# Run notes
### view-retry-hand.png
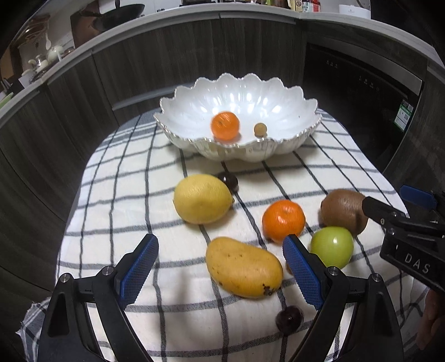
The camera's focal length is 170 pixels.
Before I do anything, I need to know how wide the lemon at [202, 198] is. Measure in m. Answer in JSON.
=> {"value_m": 0.058}
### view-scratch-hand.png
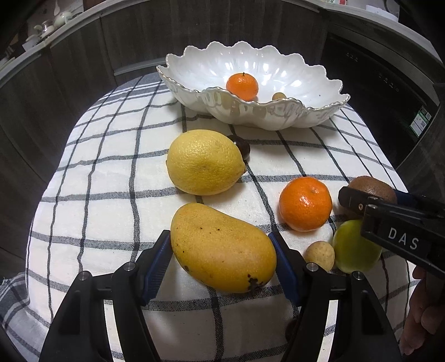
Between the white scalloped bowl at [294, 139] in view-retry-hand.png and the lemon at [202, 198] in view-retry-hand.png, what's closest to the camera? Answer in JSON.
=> {"value": "lemon"}
